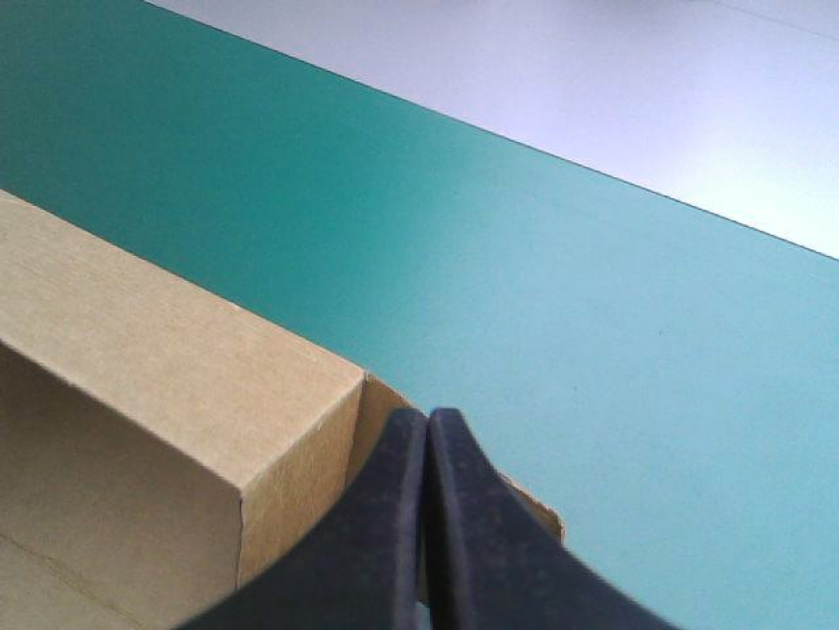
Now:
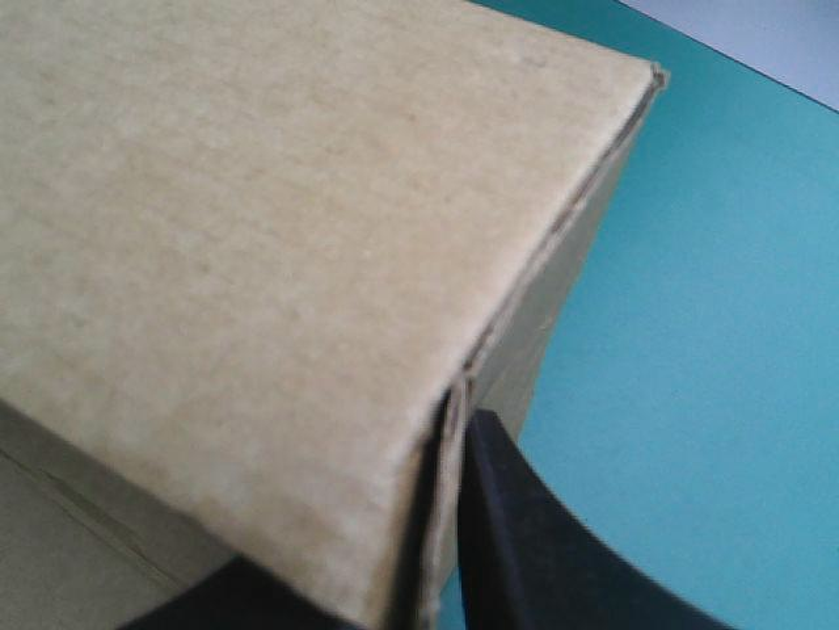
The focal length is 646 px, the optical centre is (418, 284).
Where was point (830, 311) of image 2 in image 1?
[532, 274]
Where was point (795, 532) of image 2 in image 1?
[534, 387]
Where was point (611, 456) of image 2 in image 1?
[442, 378]
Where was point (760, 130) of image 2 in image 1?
[481, 180]
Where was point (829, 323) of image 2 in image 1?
[533, 281]
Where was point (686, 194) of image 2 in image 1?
[450, 228]
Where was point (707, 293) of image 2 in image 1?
[471, 281]
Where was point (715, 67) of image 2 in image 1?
[450, 145]
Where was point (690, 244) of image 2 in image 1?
[457, 256]
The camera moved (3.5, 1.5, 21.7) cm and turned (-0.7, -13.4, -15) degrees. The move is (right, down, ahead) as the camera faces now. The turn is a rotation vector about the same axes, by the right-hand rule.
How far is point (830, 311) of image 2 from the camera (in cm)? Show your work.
Same point in image 1: (532, 274)
Lens distortion: small
Without the rotation = (532, 274) rotated by (0.7, 13.4, 15) degrees = (695, 318)
Parallax in x = 695 − 830 = -135 px
Pixels from centre = 695 − 418 = 277 px
Depth = (focal length × move right − pixels from centre × move ahead) ÷ parallax = (646 × 3.5 − 277 × 21.7) ÷ (-135) = (2261 − 6010.9) ÷ (-135) = -3749.9 ÷ (-135) = 27.8 cm
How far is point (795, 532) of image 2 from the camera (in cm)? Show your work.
Same point in image 1: (534, 387)
Lens distortion: small
Without the rotation = (534, 387) rotated by (0.7, 13.4, 15) degrees = (665, 434)
Parallax in x = 665 − 795 = -130 px
Pixels from centre = 665 − 418 = 247 px
Depth = (focal length × move right − pixels from centre × move ahead) ÷ parallax = (646 × 3.5 − 247 × 21.7) ÷ (-130) = (2261 − 5359.9) ÷ (-130) = -3098.9 ÷ (-130) = 23.8 cm
